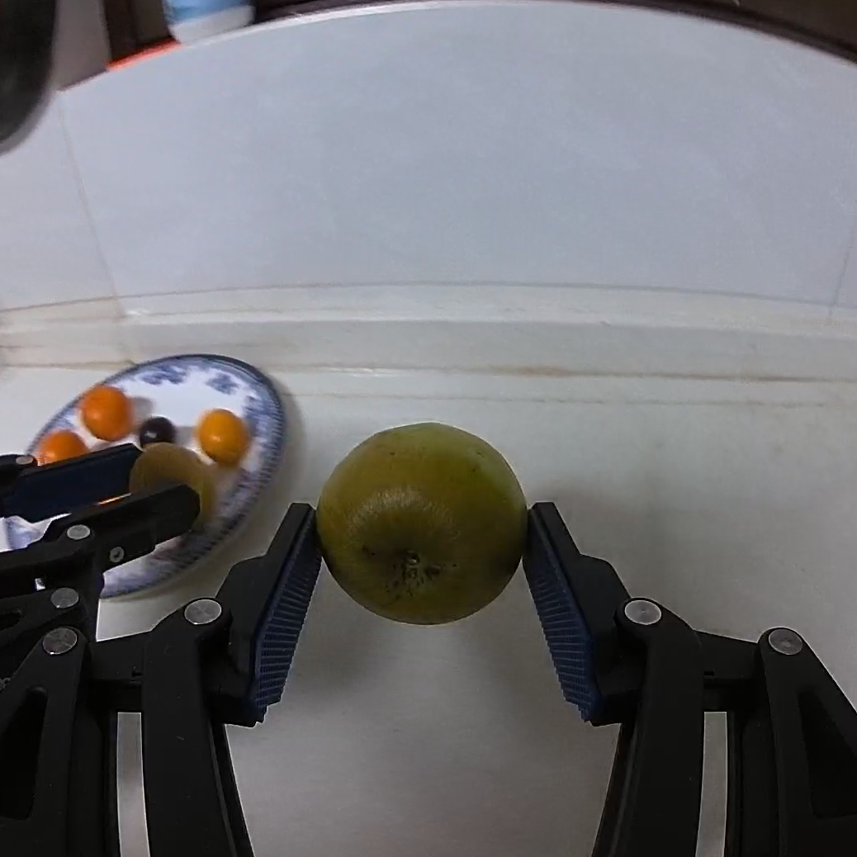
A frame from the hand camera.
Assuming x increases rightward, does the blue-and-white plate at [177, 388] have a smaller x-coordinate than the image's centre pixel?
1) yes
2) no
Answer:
1
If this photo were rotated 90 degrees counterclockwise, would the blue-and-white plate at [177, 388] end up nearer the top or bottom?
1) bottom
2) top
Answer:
1
